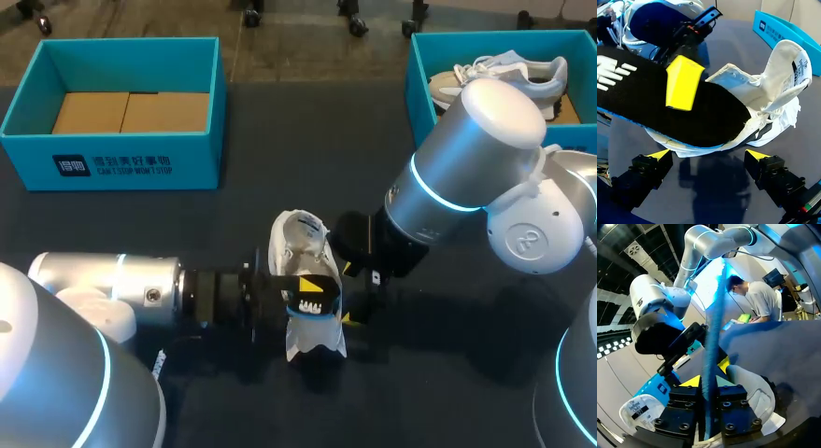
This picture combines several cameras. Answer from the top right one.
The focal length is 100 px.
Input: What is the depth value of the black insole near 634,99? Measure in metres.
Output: Close to 0.059 metres.
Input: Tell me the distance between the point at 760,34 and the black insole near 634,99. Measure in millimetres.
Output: I'd say 582 millimetres.
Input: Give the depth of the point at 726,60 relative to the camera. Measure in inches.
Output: Roughly 11.1 inches from the viewpoint.
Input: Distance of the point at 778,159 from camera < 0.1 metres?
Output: Yes
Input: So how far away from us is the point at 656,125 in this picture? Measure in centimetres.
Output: Looks like 7.0 centimetres.
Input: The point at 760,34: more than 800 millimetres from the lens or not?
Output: No
